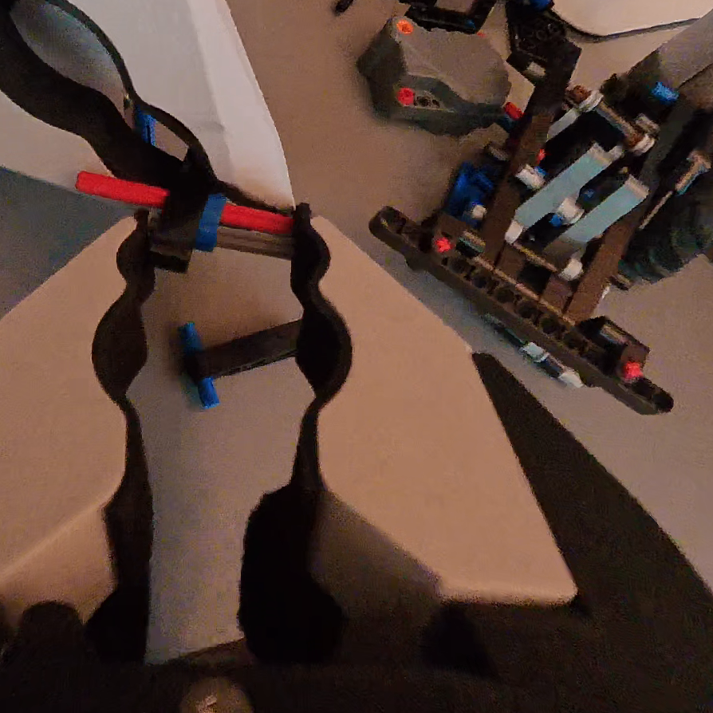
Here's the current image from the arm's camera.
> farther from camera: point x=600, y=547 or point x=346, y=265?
point x=346, y=265
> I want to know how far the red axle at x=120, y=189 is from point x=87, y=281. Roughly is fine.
4 cm
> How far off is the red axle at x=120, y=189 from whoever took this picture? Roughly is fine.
13 cm
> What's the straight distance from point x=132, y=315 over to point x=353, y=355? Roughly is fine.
4 cm
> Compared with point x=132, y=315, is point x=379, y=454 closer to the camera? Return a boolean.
true
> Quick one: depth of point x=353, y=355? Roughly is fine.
9 cm
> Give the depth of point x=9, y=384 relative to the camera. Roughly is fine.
8 cm
